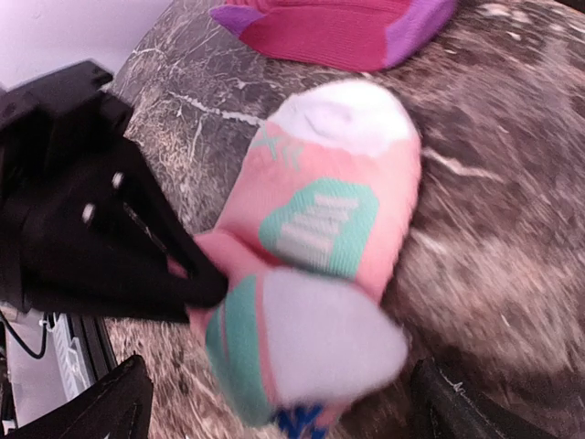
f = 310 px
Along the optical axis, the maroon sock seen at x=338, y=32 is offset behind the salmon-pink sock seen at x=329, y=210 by 0.04 m.
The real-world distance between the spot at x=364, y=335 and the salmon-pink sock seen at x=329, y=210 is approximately 0.05 m.
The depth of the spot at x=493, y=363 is 0.08 m.
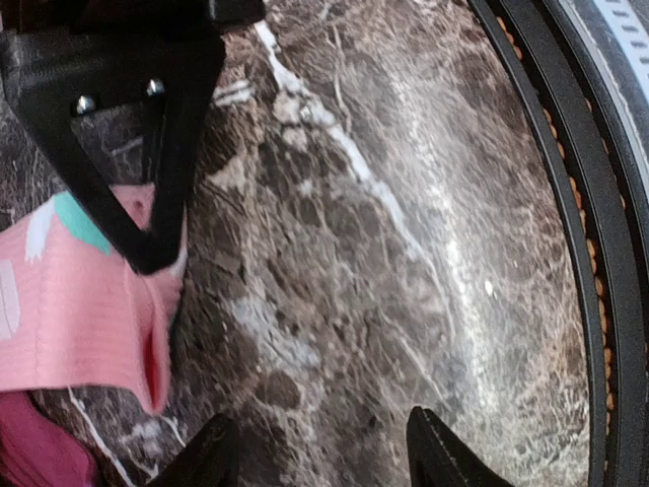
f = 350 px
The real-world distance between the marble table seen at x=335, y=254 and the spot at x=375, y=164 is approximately 0.04 m.
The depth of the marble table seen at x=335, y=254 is 0.13 m.
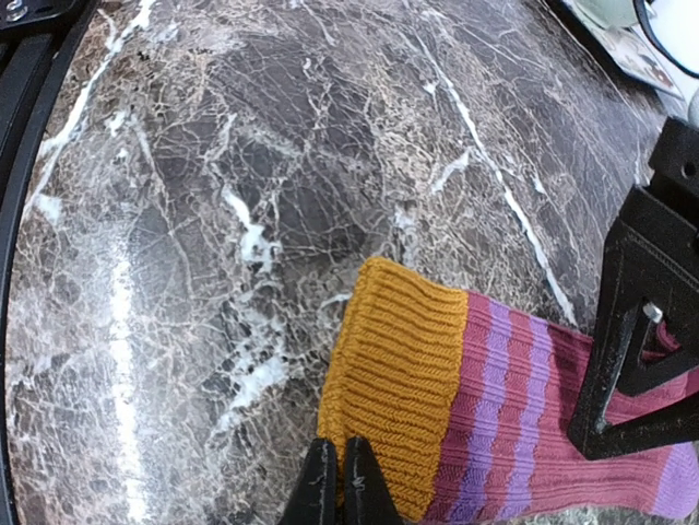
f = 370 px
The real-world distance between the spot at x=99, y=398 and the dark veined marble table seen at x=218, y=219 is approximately 0.07 m.
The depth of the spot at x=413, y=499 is 0.09 m.
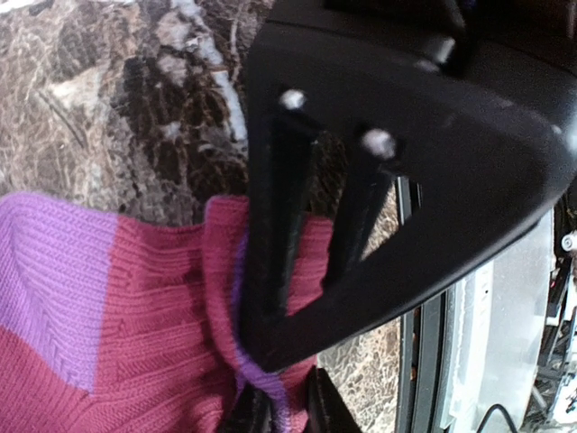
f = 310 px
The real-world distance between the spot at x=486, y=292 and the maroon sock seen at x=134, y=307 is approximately 0.24 m.
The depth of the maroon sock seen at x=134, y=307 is 0.07 m.
